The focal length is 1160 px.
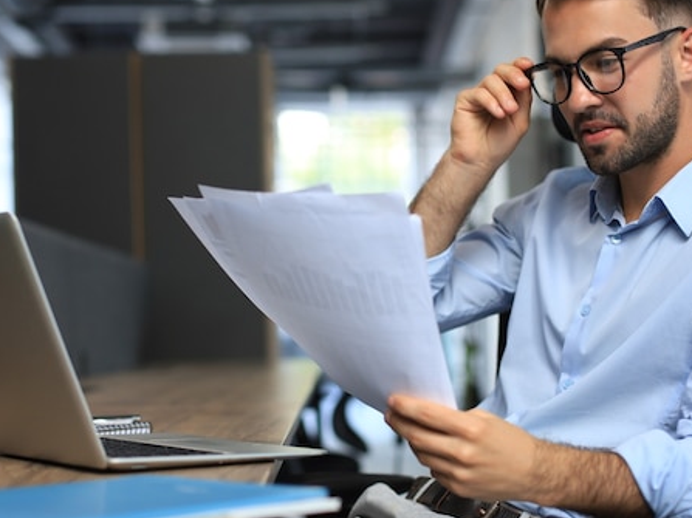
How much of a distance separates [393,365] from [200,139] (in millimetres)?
3888

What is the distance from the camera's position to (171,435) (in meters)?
1.46

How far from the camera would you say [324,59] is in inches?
509

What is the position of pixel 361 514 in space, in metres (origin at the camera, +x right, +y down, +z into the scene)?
(0.02, 0.31, 1.39)

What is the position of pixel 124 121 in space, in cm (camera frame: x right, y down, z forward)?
(-93, -58, 487)

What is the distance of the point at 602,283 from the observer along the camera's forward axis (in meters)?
1.52

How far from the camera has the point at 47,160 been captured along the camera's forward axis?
4.88 metres

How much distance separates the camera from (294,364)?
4.34 m

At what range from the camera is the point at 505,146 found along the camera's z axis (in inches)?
65.8

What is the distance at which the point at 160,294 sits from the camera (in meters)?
4.83

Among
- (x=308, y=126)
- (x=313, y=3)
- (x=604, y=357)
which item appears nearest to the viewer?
(x=604, y=357)

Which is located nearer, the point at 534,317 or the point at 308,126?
the point at 534,317

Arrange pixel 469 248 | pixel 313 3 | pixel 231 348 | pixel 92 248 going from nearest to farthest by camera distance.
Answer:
pixel 469 248
pixel 92 248
pixel 231 348
pixel 313 3

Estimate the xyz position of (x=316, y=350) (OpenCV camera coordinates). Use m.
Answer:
(-0.03, 0.10, 1.23)

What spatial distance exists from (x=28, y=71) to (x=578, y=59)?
151 inches

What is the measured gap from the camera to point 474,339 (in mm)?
8150

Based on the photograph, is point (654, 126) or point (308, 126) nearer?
point (654, 126)

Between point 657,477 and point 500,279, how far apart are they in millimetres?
588

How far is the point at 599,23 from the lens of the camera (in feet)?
4.81

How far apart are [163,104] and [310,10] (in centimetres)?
534

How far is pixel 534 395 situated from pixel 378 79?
12497 millimetres

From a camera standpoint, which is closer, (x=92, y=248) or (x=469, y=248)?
(x=469, y=248)

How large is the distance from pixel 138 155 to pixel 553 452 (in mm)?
3918
